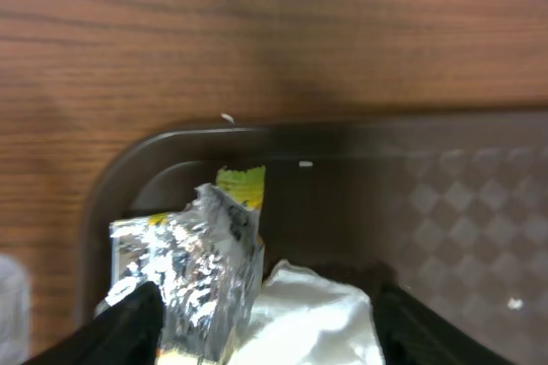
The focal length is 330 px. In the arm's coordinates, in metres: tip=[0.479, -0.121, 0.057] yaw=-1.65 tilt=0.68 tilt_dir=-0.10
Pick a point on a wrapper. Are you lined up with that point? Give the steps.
Wrapper: at (192, 249)
Where the gripper would land if it went straight down: (265, 286)
Error right in the picture ≈ -0.030 m
Error up in the picture ≈ 0.016 m
Picture right, in the arm's axes = (cos(yaw), sin(yaw)) = (cos(-1.65), sin(-1.65)) = (-0.079, -0.997)
Picture up, in the arm's axes = (-sin(yaw), cos(yaw)) = (0.997, -0.079)
Move = error right × picture right + error up × picture up = -0.030 × (-0.079, -0.997) + 0.016 × (0.997, -0.079) = (0.018, 0.029) m
New position = tip + move = (0.479, -0.121) + (0.018, 0.029) = (0.497, -0.092) m
Length of the move = √(0.018² + 0.029²) = 0.034 m
Lined up (within 0.02 m)? 0.034 ≥ 0.02, so no
